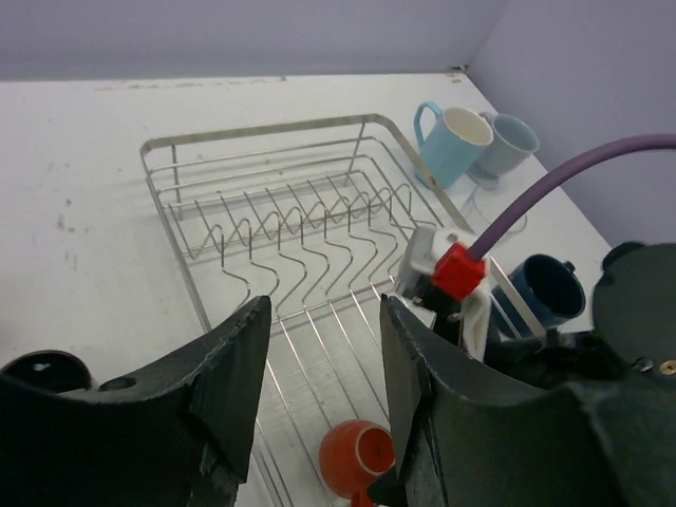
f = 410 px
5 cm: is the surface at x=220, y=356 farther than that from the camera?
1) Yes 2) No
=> 1
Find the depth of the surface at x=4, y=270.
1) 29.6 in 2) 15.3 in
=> 2
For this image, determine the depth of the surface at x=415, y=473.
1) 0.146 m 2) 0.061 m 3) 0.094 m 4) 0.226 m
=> 3
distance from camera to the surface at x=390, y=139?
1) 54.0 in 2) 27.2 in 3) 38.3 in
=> 2
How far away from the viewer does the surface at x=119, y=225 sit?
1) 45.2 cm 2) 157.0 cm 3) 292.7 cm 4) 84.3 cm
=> 1
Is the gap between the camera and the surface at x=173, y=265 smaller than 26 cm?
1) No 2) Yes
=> 1
